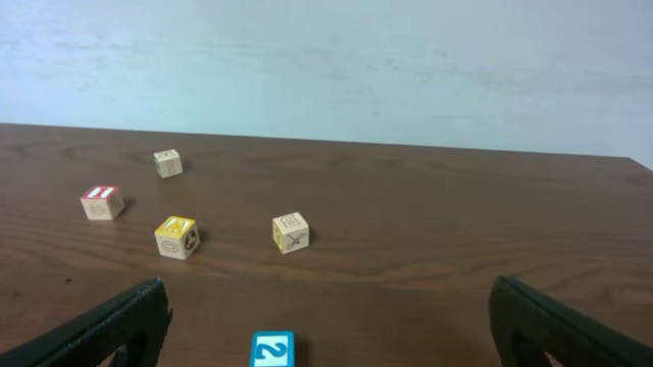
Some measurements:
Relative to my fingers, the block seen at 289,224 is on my left.
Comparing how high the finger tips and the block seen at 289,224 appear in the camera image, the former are lower.
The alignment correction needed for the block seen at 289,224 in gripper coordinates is 38 mm to the left and 117 mm down.
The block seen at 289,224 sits 354 mm from the camera.
